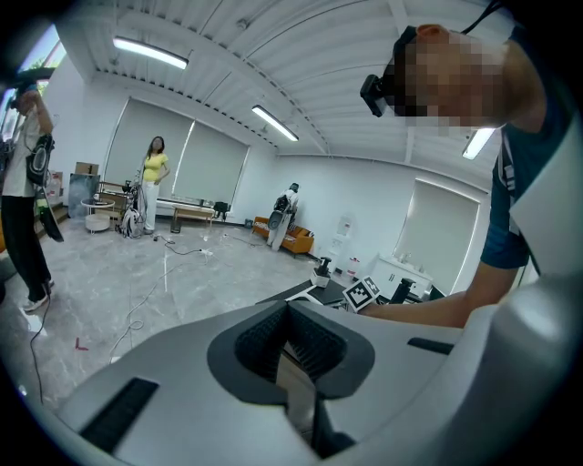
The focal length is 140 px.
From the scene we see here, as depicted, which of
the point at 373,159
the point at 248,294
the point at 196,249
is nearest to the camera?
the point at 248,294

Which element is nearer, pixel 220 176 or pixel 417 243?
pixel 417 243

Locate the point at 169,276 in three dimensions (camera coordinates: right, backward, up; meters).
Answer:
(-1.416, -1.254, -0.507)

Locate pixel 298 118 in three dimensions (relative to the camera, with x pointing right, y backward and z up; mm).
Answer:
(141, -2248, 2266)

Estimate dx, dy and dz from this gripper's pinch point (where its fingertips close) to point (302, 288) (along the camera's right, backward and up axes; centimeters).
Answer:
(4.4, -47.4, -19.2)

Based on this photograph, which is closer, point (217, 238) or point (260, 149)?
point (217, 238)

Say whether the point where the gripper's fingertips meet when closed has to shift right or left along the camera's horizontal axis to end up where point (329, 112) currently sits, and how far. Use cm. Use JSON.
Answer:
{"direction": "right", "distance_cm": 69.0}

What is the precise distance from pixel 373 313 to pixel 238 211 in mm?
4734

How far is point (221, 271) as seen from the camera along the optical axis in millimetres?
1775

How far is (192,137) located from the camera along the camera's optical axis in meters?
2.658

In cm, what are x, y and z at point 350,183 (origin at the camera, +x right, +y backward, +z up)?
(147.7, -316.6, 124.5)

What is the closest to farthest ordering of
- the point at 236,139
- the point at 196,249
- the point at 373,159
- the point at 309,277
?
1. the point at 196,249
2. the point at 309,277
3. the point at 373,159
4. the point at 236,139

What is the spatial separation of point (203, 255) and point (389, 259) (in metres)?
3.277

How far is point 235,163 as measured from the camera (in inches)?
151.58

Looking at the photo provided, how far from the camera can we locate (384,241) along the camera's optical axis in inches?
105.24

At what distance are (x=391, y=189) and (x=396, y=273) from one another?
6.008ft

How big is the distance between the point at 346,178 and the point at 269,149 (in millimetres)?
2911

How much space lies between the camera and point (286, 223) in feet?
10.896

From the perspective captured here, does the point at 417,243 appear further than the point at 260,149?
No

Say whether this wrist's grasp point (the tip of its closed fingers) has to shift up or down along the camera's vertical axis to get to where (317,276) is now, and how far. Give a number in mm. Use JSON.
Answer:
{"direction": "down", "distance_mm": 142}

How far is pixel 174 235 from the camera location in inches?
87.91

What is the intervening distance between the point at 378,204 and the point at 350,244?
3.751ft

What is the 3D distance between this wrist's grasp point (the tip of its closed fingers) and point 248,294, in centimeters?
166.2

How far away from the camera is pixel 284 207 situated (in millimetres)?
3226

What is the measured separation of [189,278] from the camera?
4.521 feet

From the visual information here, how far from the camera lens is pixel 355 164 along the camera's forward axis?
3.083 meters

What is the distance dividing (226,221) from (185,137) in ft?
9.001
